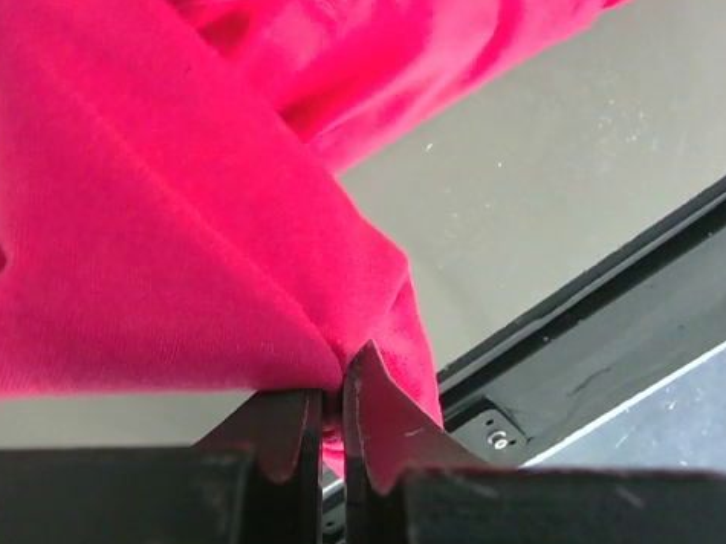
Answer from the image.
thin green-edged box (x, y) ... Not visible.
distance from camera to the crimson-magenta t-shirt at pixel (141,205) (centimeters) ... 12.6
